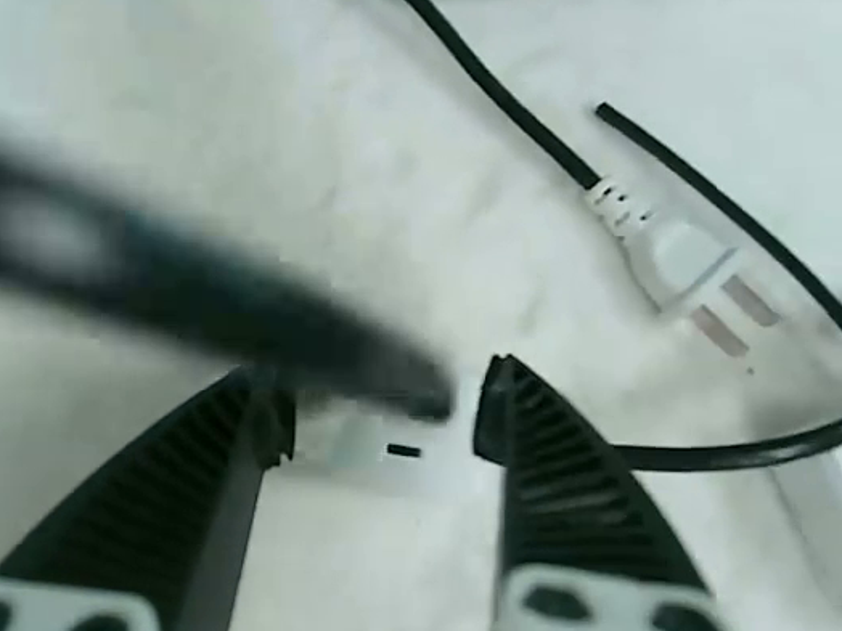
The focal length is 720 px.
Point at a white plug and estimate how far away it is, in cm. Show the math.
Location: (686, 270)
Endpoints: (603, 221), (768, 326)
Apparent span = sqrt((768 - 603)^2 + (326 - 221)^2) = 196 px
True span: about 4.6 cm
Depth = focal length * true span / apparent span = 720 * 4.6 / 196 = 16.9 cm
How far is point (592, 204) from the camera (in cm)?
18.0
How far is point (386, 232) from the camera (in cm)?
17.6
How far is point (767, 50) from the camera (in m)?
0.206
